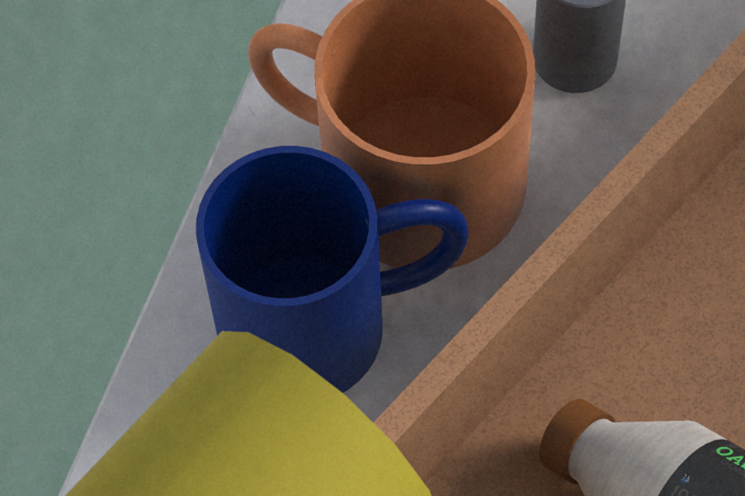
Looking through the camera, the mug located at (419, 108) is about 0.914 metres away.
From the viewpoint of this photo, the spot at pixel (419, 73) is 0.900 metres away.
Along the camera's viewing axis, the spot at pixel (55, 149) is 1.340 metres out.
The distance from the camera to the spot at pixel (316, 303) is 0.779 metres.
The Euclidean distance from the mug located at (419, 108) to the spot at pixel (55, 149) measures 0.479 metres.
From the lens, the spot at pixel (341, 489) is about 0.478 metres away.
